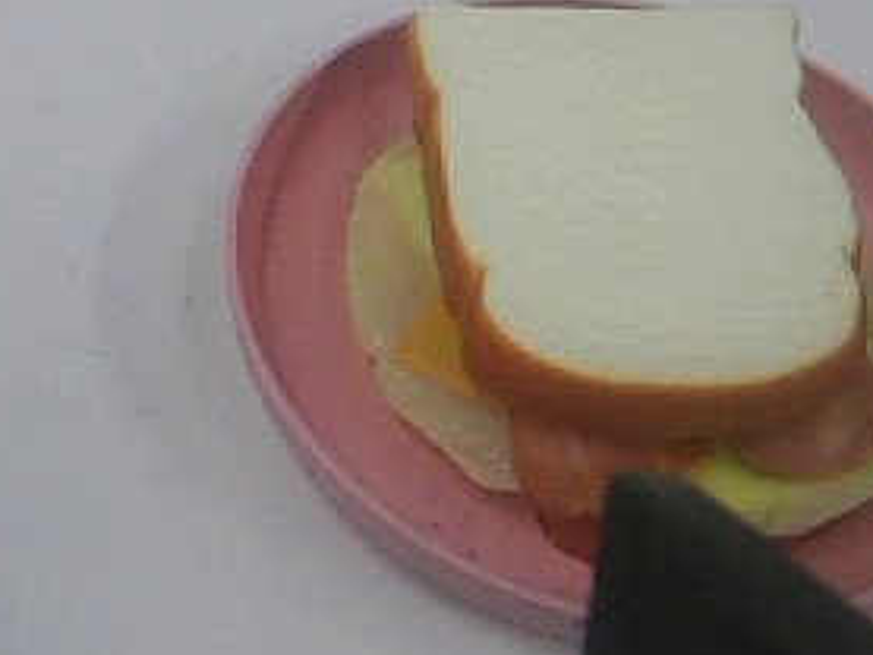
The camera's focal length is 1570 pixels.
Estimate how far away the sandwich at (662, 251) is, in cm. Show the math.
True size ~ 13.0 cm
Edges: (372, 368), (843, 179)
Apparent size = sqrt((843 - 372)**2 + (368 - 179)**2) = 508 px
Distance = focal length * true size / apparent size = 1570 * 13.0 / 508 = 40.2 cm
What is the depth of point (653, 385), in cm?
36.7
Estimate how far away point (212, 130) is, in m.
0.488
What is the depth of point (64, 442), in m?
0.414
